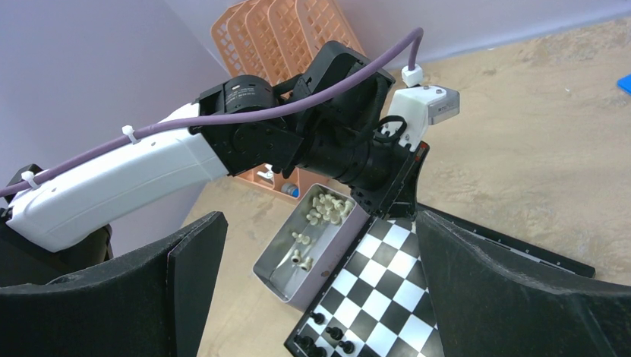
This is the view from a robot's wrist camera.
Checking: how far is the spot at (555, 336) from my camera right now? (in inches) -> Approximately 2.3 inches.
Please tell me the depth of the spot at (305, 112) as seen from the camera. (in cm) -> Approximately 28.1 centimeters.
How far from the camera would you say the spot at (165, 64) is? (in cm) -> Approximately 88.6 centimeters.
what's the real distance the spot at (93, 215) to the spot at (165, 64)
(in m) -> Approximately 0.716 meters.
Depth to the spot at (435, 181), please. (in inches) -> Approximately 20.3 inches.
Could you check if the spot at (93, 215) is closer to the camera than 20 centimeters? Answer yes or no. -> No.
